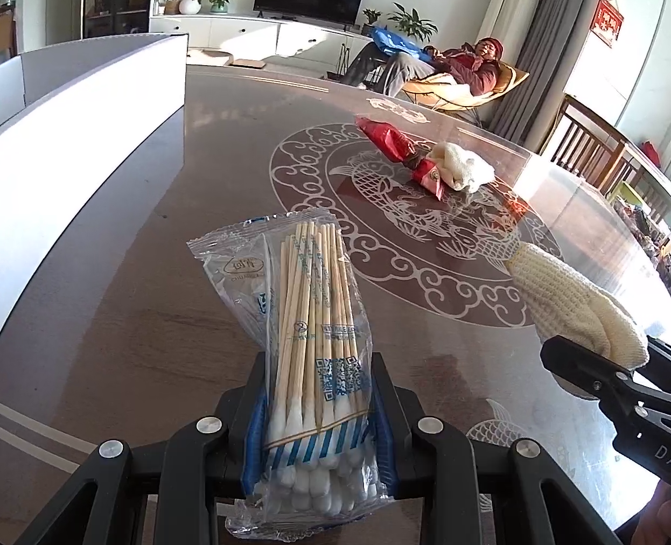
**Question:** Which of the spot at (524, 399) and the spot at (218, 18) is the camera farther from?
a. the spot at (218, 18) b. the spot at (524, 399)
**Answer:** a

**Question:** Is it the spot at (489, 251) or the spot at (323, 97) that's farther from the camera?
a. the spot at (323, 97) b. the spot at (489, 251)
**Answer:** a

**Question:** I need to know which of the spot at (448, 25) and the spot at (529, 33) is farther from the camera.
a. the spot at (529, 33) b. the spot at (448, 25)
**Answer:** b

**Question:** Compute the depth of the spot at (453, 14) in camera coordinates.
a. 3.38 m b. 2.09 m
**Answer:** b

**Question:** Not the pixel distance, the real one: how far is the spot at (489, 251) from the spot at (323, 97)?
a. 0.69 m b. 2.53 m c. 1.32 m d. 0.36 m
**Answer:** d

